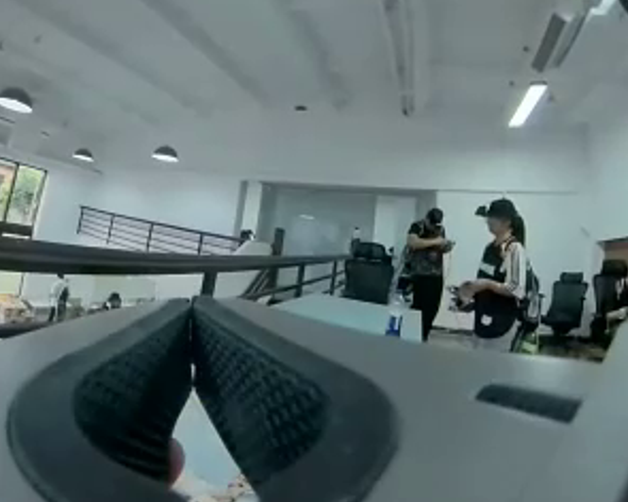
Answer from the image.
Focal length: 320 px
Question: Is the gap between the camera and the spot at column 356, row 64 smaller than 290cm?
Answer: No

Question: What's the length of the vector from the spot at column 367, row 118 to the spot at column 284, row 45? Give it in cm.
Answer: 244.3cm or so.

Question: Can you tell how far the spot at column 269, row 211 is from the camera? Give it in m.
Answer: It's roughly 6.907m from the lens.

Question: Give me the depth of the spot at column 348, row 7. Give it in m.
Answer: I'd estimate 2.952m.

